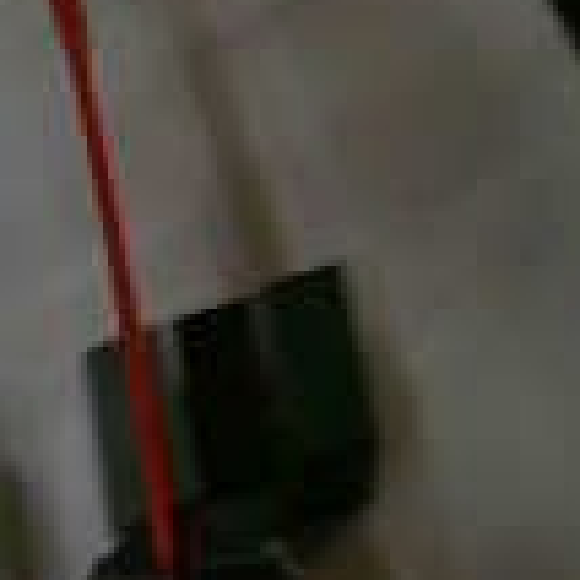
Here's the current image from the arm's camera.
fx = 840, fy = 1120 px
[request] The larger block near x=252, y=398 vs pixel x=365, y=149: is the first one nearer the camera?
[reply] Yes.
[request] Distance of pixel x=84, y=452 from the lens in m?
[reply] 0.215 meters.
[request] distance the larger block near x=252, y=398 and pixel x=365, y=149
(Unit: m)
[reply] 0.081 meters.
